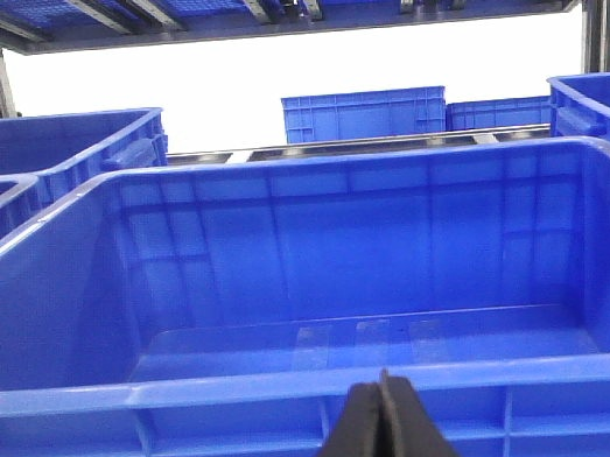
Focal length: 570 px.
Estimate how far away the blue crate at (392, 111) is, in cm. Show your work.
Physical size ≈ 42.1 cm
Opposite edges: (285, 121), (444, 108)
Size in pixels = sqrt((444 - 285)^2 + (121 - 108)^2) = 160 px
Depth = focal length * physical size / size in pixels = 570 * 42.1 / 160 = 150.0 cm
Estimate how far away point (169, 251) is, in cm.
52.2
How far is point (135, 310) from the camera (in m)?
0.520
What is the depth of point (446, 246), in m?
0.524
